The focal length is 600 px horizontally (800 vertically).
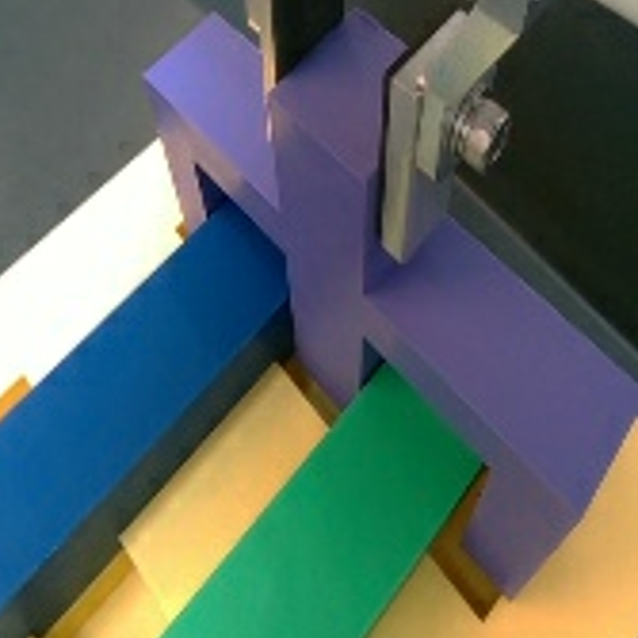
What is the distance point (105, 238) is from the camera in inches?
9.50

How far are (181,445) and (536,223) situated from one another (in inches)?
7.54

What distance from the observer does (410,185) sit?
126 mm

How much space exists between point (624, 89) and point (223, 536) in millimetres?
202

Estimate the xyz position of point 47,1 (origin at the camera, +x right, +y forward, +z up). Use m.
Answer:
(-0.175, 0.378, 0.154)

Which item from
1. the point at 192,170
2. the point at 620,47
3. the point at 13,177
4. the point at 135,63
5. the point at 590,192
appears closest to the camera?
the point at 192,170

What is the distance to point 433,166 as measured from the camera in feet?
0.391

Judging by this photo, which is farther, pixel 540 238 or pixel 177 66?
pixel 540 238

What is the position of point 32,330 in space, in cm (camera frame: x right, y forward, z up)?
(-10.9, 22.6, -0.3)

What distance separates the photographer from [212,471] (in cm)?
20.3

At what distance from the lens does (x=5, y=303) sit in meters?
0.231

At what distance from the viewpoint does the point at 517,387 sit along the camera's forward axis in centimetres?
14.5

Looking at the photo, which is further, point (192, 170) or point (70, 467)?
point (192, 170)

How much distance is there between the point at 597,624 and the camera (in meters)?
0.183

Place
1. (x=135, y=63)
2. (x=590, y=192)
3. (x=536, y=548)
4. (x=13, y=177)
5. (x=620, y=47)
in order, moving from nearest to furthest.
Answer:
(x=536, y=548) < (x=620, y=47) < (x=590, y=192) < (x=13, y=177) < (x=135, y=63)

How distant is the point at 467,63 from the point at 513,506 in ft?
0.286

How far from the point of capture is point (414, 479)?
0.569ft

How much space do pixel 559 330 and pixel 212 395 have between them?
10.6cm

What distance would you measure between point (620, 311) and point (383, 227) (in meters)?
0.185

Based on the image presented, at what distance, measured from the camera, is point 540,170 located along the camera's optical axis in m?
0.280

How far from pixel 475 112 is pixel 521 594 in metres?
0.123

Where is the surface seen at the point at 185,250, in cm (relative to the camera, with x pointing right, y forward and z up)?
(-4.6, 20.5, 1.8)

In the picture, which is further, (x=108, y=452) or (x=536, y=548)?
(x=108, y=452)
